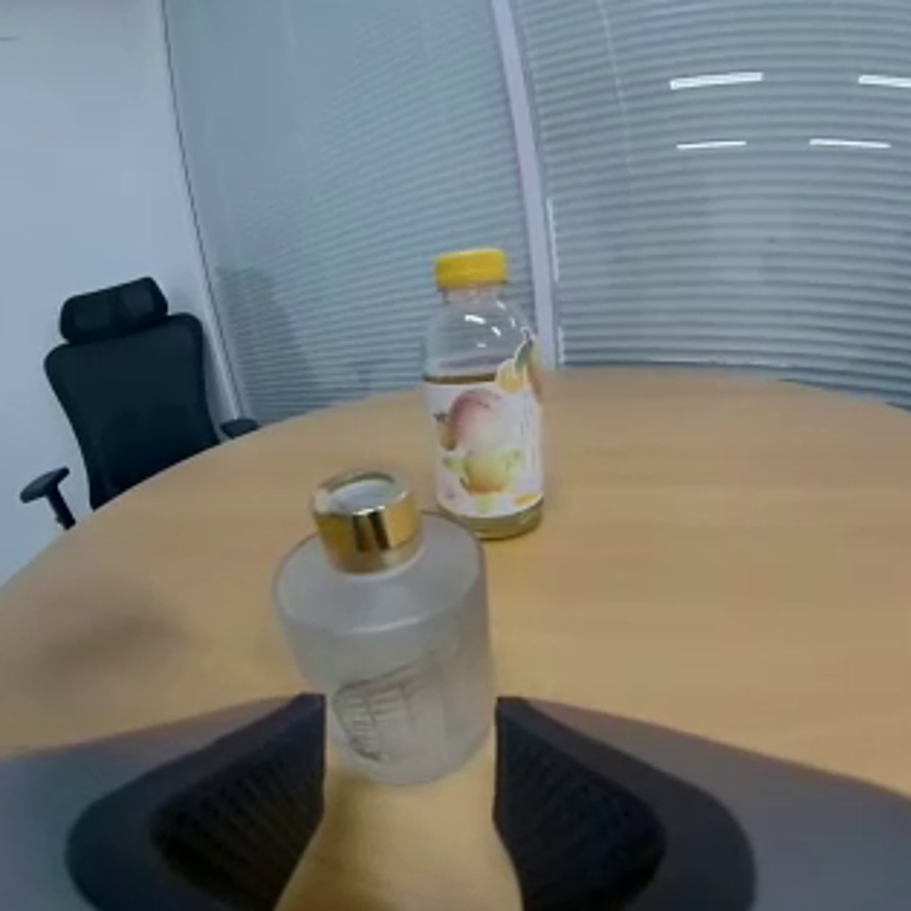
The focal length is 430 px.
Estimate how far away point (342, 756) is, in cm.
14.7
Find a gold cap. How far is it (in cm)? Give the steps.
Location: (362, 516)
Edge pixels: (316, 522), (417, 522)
Size in the image = 417 - 316 = 101 px
Actual size ≈ 2.7 cm
Distance = focal length × actual size / size in the image = 430 × 2.7 / 101 = 11.5 cm
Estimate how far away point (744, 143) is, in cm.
47.4
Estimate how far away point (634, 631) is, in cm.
18.2
